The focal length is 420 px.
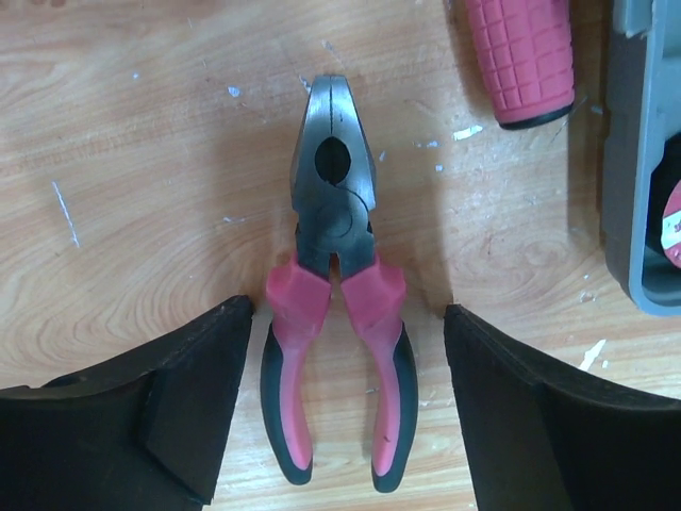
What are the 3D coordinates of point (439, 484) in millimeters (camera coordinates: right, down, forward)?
(43, 104, 191)

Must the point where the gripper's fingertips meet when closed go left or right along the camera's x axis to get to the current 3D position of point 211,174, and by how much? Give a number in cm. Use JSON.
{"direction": "left", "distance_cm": 4.2}

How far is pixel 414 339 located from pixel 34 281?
5.50 inches

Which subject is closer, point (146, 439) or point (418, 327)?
point (146, 439)

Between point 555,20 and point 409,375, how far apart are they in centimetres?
11.1

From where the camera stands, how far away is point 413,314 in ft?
0.499

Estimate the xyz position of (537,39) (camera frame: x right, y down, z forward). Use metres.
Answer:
(0.044, -0.051, 0.095)

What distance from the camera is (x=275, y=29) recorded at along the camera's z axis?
11.4 centimetres

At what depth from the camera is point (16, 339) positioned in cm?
15.8

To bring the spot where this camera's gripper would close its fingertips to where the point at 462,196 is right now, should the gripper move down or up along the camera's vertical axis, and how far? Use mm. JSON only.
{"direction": "up", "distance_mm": 39}

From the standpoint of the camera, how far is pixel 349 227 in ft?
0.394

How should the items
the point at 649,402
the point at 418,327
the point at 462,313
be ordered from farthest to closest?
1. the point at 418,327
2. the point at 462,313
3. the point at 649,402

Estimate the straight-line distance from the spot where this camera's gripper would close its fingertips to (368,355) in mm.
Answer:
23

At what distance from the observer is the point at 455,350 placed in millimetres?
132

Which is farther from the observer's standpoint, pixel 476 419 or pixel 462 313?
pixel 462 313

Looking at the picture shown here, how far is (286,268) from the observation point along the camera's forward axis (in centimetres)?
13.2

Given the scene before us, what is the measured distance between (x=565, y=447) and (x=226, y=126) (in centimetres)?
11.6

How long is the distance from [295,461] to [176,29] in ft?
0.499

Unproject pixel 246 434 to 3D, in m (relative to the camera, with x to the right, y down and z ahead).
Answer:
(-0.043, 0.076, 0.178)

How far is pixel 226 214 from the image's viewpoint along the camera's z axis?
0.448 feet

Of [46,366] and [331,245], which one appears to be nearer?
[331,245]

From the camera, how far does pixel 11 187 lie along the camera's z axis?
0.133 m

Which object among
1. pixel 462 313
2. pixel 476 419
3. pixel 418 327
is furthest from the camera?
pixel 418 327

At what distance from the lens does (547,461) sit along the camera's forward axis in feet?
0.233

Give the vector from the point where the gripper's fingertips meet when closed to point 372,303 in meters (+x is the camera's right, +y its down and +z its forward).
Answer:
(0.009, -0.005, -0.022)

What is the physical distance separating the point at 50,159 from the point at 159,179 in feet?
0.112

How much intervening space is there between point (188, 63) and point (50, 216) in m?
0.071
